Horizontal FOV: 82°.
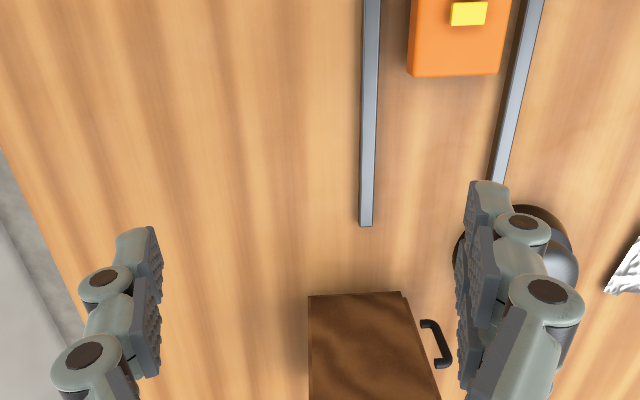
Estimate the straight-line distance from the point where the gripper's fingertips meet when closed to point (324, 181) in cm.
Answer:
15.4

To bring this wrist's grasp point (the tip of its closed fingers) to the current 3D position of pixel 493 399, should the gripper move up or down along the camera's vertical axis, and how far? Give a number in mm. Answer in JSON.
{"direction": "down", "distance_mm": 19}

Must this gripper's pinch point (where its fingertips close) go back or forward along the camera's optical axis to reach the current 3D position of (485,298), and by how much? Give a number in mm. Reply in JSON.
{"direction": "back", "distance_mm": 53}

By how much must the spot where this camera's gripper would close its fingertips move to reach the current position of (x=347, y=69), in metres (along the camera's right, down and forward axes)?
(0.023, -0.106, 0.110)

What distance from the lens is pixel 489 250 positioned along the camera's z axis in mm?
97

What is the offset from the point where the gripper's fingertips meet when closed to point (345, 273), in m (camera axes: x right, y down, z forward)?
(0.027, 0.054, 0.196)

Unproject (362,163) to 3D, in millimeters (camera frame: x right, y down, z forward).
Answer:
(32, -28, 278)

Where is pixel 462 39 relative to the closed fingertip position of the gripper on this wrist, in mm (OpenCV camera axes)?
(90, -113, 78)

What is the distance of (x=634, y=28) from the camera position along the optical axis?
0.250 meters

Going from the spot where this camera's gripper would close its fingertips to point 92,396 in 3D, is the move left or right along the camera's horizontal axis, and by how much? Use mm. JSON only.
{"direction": "left", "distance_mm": 47}

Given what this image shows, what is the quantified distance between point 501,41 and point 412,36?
0.177 feet

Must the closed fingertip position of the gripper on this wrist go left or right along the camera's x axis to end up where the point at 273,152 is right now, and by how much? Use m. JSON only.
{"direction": "left", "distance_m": 0.032}

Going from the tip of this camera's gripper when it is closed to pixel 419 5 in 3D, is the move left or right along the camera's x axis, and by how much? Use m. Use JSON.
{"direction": "right", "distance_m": 0.062}

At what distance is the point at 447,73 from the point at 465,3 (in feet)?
0.130

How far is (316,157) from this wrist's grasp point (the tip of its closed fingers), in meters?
0.148

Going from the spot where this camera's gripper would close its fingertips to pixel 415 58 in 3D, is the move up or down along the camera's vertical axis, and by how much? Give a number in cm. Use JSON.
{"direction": "up", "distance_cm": 10.3}

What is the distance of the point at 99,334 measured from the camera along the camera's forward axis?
0.306ft

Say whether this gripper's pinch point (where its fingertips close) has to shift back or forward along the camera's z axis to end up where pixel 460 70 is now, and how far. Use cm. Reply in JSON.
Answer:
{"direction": "forward", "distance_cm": 8.6}

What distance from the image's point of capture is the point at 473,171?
0.296 meters

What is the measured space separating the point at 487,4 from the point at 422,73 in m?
0.049
